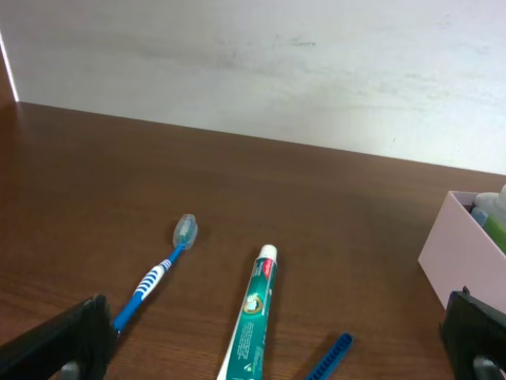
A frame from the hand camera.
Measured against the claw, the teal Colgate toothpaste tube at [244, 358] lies left.
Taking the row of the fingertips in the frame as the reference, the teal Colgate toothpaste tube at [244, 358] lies below it.
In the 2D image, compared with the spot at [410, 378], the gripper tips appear higher.
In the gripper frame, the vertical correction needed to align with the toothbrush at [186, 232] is 4.7 inches down.
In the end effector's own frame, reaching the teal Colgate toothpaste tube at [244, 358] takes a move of 1.0 inches left, 5.7 inches down and 3.8 inches forward.
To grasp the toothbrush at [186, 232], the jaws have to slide left.
